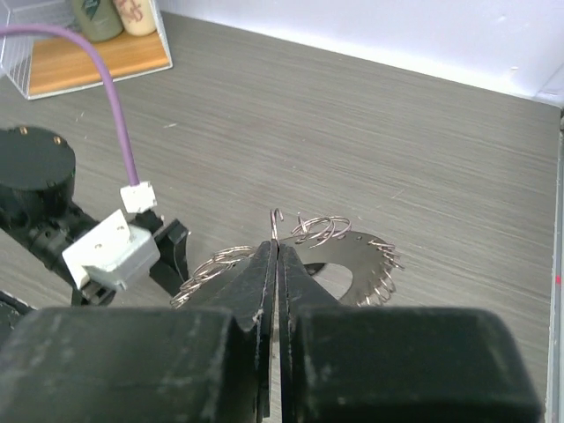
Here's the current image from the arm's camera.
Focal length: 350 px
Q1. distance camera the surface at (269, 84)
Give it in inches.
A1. 27.9 inches.

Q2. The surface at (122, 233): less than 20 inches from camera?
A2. Yep.

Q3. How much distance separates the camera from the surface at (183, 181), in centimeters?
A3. 58.4 centimeters.

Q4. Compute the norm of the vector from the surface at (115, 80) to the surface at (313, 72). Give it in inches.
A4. 16.5 inches.

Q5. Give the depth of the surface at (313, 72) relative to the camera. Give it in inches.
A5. 28.5 inches.

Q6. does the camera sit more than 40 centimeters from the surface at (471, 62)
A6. Yep.

